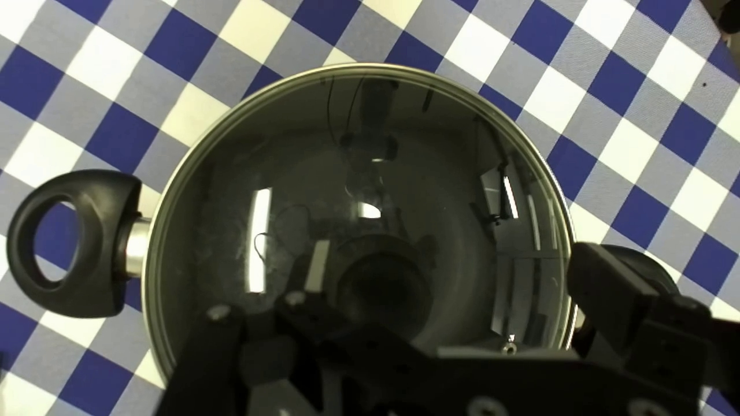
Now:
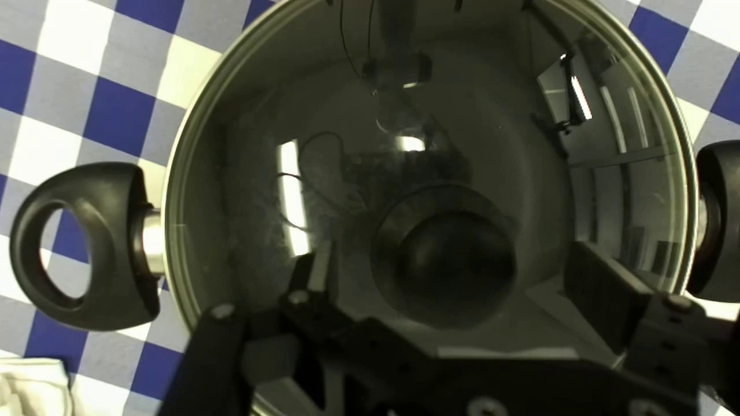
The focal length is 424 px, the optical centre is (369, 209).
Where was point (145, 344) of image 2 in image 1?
[87, 352]
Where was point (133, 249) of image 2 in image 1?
[117, 248]
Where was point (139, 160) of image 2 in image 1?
hidden
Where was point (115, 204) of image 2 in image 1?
[113, 206]
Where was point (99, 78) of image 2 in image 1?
[114, 104]
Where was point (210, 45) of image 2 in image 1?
[218, 97]
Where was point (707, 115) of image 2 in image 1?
[608, 228]
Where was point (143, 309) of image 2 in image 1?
[111, 301]
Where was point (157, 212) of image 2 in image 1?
[146, 221]
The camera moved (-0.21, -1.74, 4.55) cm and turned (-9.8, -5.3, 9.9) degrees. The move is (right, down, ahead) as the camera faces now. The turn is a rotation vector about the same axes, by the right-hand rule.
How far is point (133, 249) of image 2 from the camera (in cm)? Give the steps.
Match in image 1: (117, 248)
Lens distortion: small
With the camera's turn undone = (117, 248) rotated by (9.8, 5.3, -9.9) degrees = (173, 213)
Disparity in x = 173 - 133 = 40 px
Pixels from centre = 173 - 369 = -196 px
Depth = (focal length * move right - pixels from centre * move ahead) / disparity = (424 * (-0.21) - (-196) * 4.55) / 40 = (-89.04 - (-891.8)) / 40 = 802.76 / 40 = 20.1 cm
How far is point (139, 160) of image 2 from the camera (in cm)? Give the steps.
Match in image 1: hidden, so can't triangulate
Estimated depth ≈ 29.6 cm
